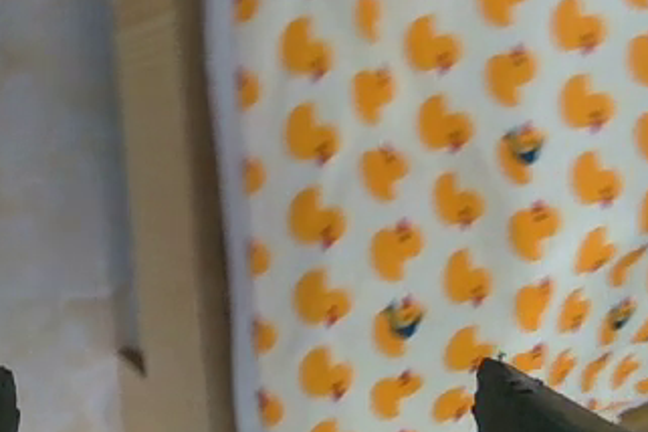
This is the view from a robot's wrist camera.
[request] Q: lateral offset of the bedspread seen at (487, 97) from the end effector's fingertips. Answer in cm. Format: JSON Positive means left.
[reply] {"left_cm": -6.8}
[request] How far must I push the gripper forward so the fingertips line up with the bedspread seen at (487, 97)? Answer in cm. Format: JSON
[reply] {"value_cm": 10.1}
